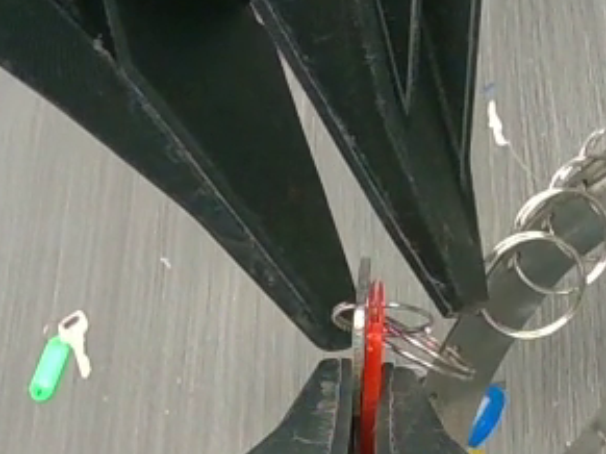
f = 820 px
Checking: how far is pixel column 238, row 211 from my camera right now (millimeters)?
139
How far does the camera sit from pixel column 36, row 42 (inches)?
4.9
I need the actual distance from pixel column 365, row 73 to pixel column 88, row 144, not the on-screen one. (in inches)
22.9
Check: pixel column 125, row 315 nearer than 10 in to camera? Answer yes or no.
no
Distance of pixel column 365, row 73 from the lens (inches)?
4.8
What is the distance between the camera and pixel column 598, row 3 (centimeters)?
47.2
